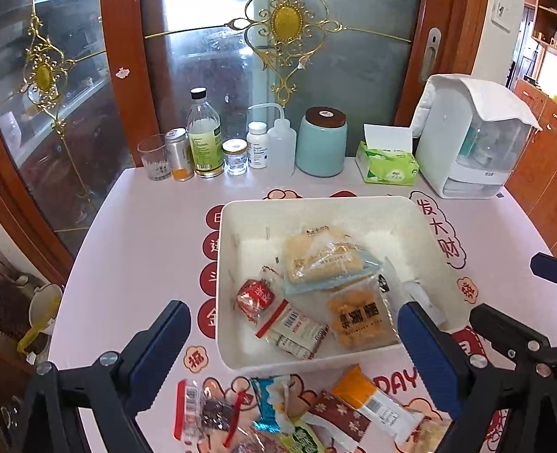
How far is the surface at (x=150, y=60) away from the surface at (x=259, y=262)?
Looks like 48.7 centimeters.
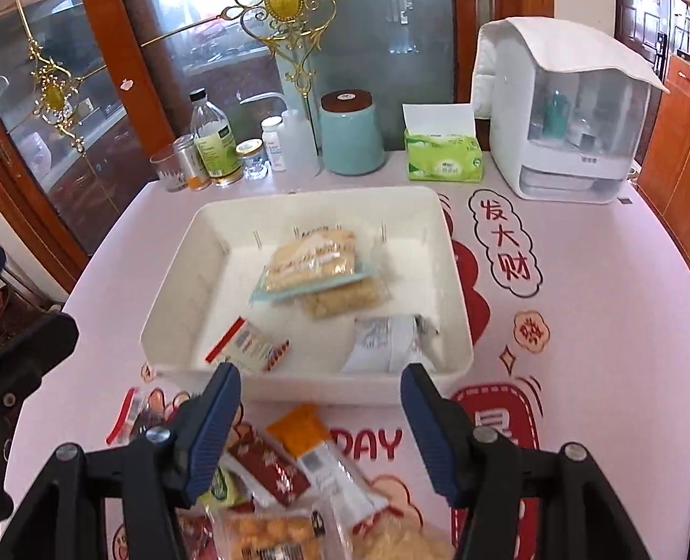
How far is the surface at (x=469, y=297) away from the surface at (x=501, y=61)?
Looks like 37.4 centimeters.
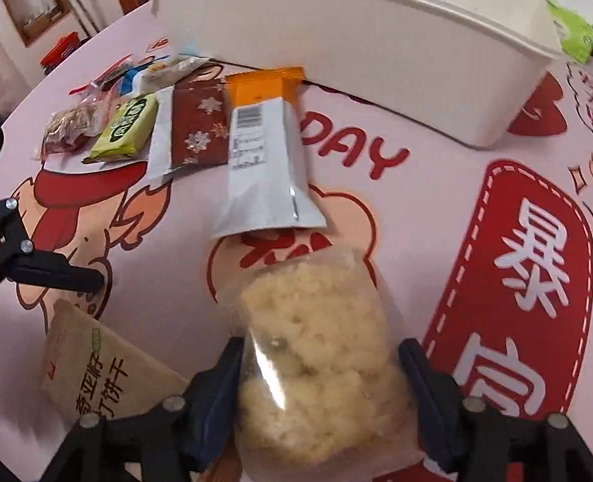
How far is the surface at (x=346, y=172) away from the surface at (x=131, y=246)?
Looks like 12.5 centimeters.
